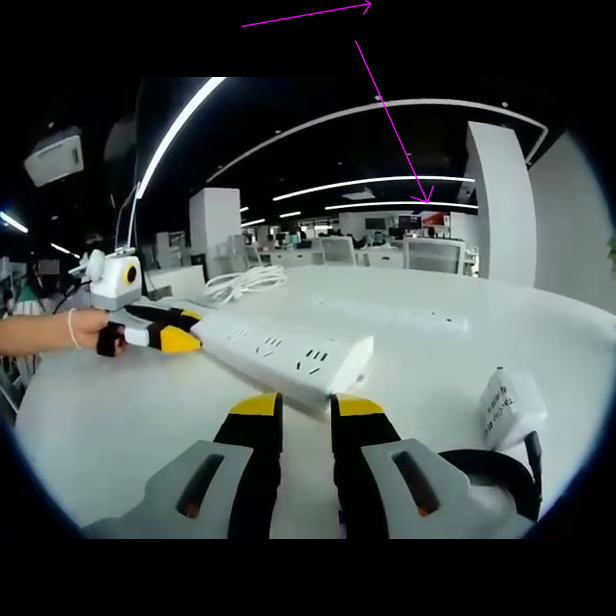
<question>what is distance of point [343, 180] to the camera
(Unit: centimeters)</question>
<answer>402cm</answer>
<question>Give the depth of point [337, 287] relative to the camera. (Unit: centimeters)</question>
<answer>52cm</answer>
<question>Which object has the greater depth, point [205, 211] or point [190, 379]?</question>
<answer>point [205, 211]</answer>
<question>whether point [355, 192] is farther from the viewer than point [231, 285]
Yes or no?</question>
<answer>yes</answer>
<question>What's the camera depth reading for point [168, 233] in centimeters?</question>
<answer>428cm</answer>
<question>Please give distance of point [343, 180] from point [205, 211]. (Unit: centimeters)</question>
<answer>327cm</answer>
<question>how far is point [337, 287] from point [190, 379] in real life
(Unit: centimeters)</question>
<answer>42cm</answer>
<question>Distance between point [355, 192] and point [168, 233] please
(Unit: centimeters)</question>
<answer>502cm</answer>
